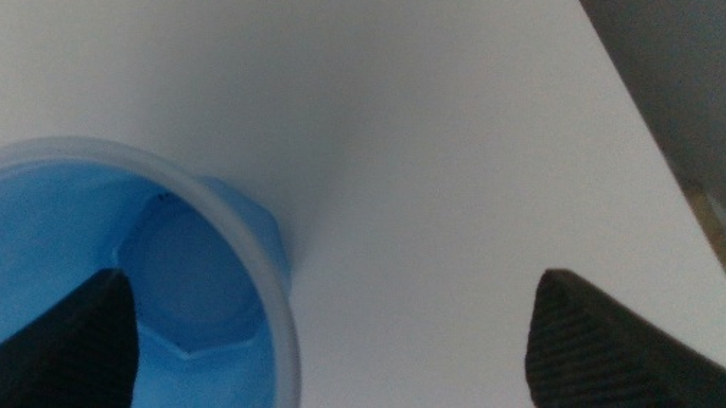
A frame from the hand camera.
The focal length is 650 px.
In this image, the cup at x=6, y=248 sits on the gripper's left.
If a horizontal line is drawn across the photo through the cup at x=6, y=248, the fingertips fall below it.
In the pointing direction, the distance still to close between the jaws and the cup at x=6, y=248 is 0.3in.
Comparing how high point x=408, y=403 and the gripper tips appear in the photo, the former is lower.
